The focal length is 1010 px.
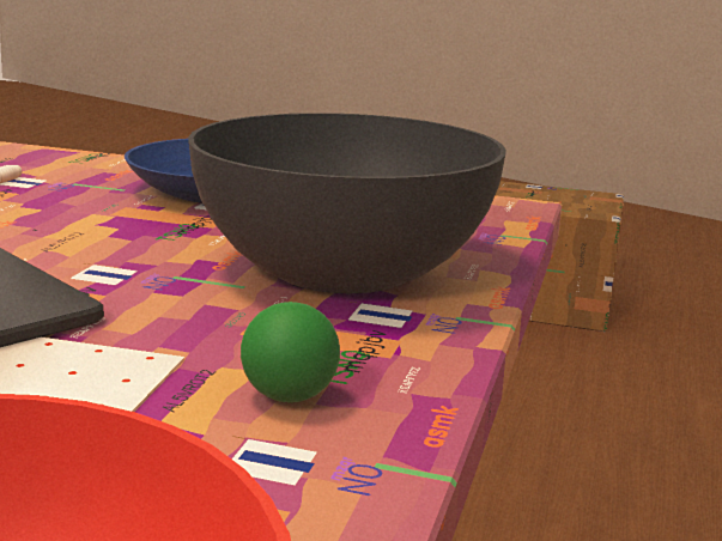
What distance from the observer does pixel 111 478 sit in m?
0.28

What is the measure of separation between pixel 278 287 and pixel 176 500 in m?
0.31

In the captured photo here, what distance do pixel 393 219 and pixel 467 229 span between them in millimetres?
57

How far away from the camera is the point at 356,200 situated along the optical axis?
0.50 m

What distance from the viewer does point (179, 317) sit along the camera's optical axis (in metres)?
0.52

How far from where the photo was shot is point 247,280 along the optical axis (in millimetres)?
580

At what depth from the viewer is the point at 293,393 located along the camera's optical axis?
1.374 feet

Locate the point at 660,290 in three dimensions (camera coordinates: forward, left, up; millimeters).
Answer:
(2603, -765, -50)

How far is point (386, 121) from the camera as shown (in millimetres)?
660

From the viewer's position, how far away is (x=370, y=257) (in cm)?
52.2

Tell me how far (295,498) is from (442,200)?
0.664 ft

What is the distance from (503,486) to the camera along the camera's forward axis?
1.65m

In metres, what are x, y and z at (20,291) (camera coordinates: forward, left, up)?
(0.519, 0.176, -0.011)

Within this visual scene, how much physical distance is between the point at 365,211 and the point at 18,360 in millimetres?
179

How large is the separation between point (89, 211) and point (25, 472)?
1.450ft

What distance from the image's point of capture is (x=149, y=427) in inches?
10.64

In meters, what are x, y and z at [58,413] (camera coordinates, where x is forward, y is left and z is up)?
(0.280, 0.084, -0.040)
